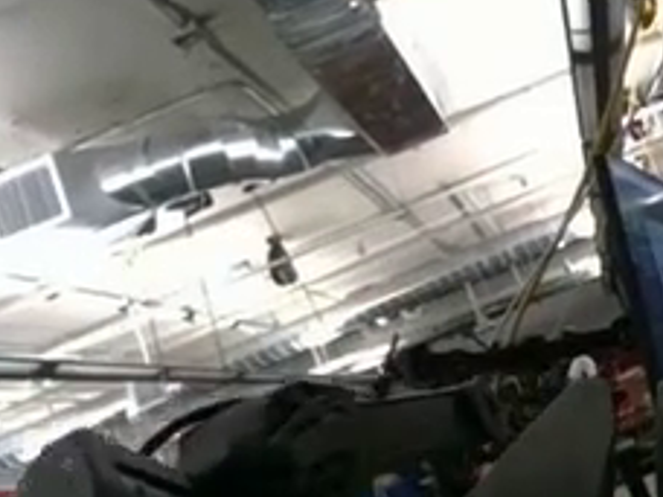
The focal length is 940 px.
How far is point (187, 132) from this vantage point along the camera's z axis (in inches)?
129.27

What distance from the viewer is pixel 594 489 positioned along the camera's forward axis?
0.073m

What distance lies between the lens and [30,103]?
3.204 m

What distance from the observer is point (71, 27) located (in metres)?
2.905

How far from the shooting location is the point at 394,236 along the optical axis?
15.074 ft

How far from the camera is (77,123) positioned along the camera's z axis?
11.014 ft

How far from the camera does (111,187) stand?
127.80 inches

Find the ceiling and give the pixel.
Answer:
[455, 204]

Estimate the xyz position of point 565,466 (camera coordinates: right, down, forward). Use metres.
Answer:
(0.020, 0.018, 0.077)

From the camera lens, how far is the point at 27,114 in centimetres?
324.7
